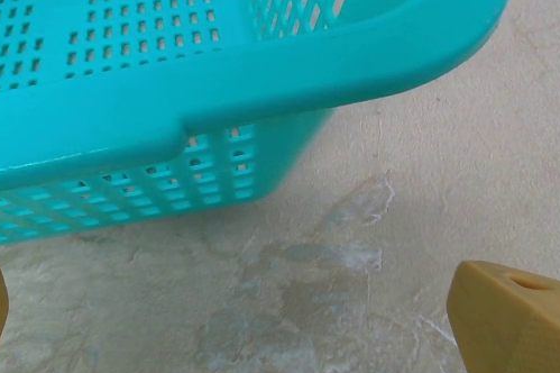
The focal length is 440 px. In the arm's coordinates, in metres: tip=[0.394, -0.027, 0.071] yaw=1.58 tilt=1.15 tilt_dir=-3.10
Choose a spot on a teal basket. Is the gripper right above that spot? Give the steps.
Teal basket: at (113, 39)
Going straight down, the gripper lands at: (239, 345)
Offset right in the picture ≈ -0.062 m
Offset up in the picture ≈ 0.141 m
Picture right, in the arm's axes = (cos(yaw), sin(yaw)) = (cos(1.58), sin(1.58)) = (-0.009, 1.000)
Picture up, in the arm's axes = (-sin(yaw), cos(yaw)) = (-1.000, -0.009)
Move = offset right · picture right + offset up · picture up = -0.062 · (-0.009, 1.000) + 0.141 · (-1.000, -0.009) = (-0.140, -0.063) m
Target = tip + move = (0.394, -0.027) + (-0.140, -0.063) = (0.254, -0.090) m
Distance to move = √((-0.140)² + (-0.063)²) = 0.154 m
Lined up (within 0.02 m)? 0.154 ≥ 0.02, so no
